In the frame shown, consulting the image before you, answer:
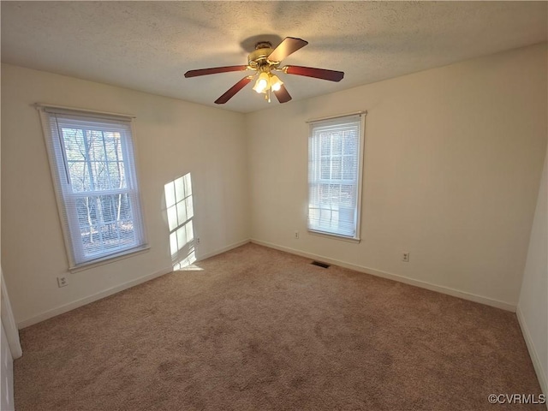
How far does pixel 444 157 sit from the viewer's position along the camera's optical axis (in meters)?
2.43

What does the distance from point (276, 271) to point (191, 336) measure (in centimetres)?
146

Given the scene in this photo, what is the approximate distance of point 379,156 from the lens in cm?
285

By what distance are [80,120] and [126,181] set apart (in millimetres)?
754

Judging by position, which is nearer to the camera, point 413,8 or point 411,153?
point 413,8

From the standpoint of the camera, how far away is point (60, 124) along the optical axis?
2301 millimetres

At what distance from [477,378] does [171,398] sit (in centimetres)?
207

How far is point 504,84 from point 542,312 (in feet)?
6.31

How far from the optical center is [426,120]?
98.2 inches

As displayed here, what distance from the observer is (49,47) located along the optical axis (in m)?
1.79

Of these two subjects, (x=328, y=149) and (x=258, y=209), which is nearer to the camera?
(x=328, y=149)

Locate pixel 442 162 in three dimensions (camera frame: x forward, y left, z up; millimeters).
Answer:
(2455, -1791, 460)

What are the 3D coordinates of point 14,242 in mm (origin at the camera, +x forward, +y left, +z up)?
(2127, 2389, -344)

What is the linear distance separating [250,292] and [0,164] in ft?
8.66

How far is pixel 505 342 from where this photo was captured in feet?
6.18

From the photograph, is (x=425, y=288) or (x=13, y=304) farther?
(x=425, y=288)

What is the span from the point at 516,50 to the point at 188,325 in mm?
3846

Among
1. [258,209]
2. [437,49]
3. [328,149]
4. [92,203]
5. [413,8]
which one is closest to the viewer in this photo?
[413,8]

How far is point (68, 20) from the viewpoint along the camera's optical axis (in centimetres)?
149

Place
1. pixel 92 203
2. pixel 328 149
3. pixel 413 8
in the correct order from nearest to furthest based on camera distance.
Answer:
1. pixel 413 8
2. pixel 92 203
3. pixel 328 149

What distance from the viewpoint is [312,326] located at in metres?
2.15

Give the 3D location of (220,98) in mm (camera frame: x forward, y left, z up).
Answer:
(2211, 513, 1022)

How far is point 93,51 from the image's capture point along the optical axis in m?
1.88
